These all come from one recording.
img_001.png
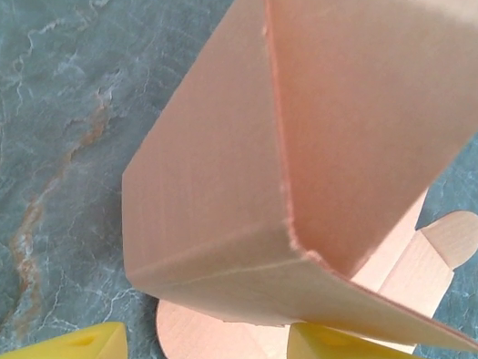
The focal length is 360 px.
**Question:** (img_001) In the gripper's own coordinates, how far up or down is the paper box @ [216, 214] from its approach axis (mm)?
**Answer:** 39mm up

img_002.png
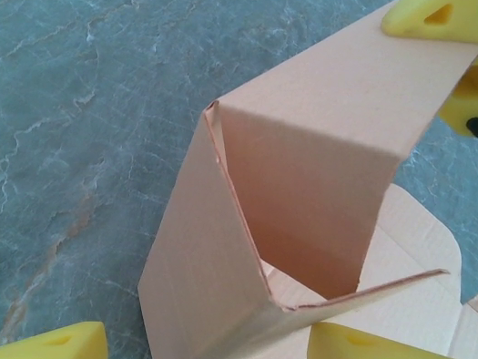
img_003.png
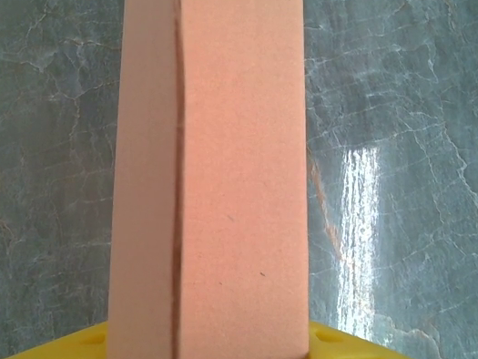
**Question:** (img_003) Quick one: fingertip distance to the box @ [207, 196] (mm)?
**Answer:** 48mm

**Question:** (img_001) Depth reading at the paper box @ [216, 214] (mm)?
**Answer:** 71mm

